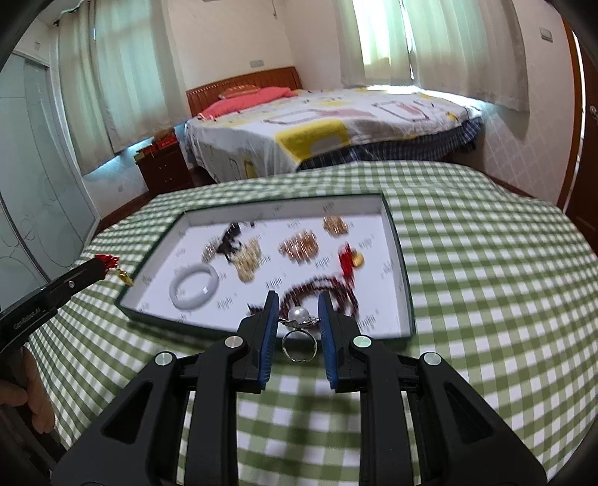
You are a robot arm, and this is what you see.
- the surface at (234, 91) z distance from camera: 186 cm
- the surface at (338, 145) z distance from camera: 60 cm
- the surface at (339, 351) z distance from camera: 8 cm
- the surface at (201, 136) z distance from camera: 137 cm
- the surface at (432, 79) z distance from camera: 109 cm
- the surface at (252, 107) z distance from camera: 174 cm
